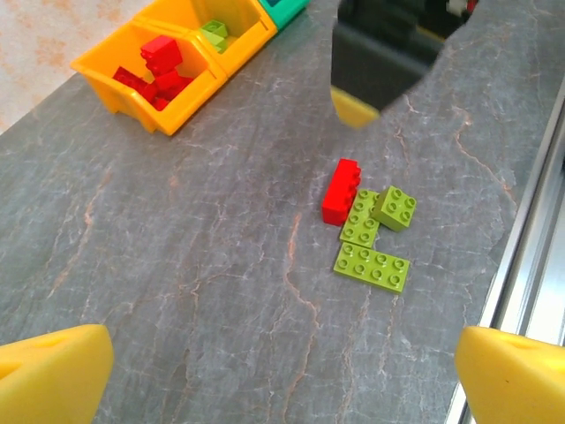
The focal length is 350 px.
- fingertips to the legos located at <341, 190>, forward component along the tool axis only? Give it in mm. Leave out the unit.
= 254
